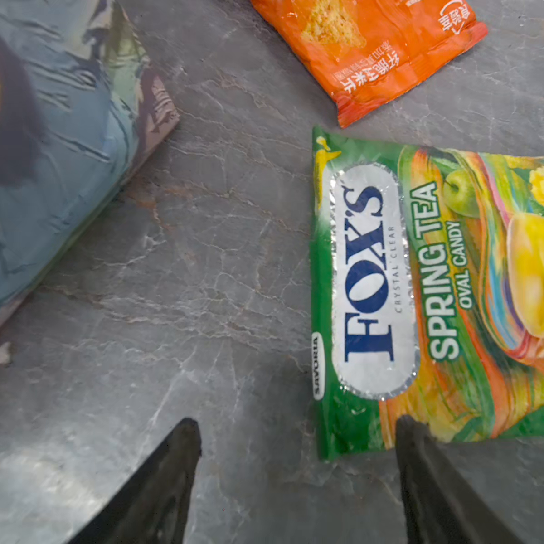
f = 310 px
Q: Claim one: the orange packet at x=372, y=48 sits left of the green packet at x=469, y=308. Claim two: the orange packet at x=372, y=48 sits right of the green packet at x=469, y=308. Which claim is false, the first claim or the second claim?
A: the second claim
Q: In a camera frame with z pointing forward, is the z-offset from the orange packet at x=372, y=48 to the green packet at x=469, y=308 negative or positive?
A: negative
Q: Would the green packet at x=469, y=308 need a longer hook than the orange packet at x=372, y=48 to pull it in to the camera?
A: no
